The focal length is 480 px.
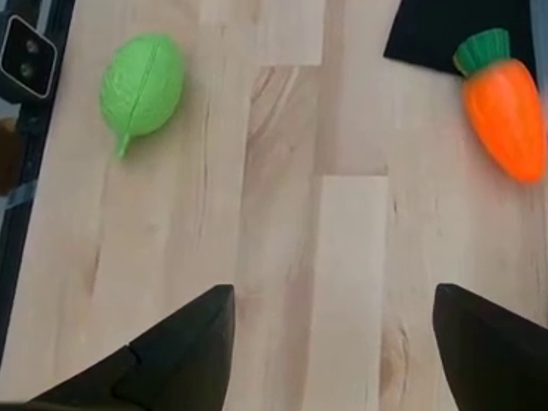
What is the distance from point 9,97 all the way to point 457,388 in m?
0.34

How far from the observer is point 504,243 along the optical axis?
0.878 ft

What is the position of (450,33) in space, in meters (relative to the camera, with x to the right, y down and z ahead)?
(0.115, -0.112, 0.308)

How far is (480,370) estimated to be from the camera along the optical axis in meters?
0.08

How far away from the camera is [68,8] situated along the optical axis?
14.86 inches

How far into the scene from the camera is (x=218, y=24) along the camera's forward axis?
34.7 cm

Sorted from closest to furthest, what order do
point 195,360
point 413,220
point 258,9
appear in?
point 195,360 < point 413,220 < point 258,9

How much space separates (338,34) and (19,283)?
0.27m

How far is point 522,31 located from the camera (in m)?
0.30

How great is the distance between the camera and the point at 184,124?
330 millimetres

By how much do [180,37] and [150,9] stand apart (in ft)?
0.12

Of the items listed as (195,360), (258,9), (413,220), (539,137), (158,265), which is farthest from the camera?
(258,9)

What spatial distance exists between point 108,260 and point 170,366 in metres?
0.26

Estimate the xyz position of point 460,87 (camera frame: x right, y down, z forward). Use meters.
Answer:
(0.119, -0.075, 0.299)

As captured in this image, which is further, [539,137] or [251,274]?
[251,274]

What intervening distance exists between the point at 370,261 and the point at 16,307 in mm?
230

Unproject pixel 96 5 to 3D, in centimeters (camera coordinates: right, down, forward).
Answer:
(-13.4, -15.2, 37.4)

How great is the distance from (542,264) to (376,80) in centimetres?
15.2

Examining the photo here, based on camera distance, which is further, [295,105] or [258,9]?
[258,9]

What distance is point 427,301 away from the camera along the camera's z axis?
26.7cm

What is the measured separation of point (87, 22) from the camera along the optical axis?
0.37 meters

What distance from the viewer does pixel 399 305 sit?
0.885ft
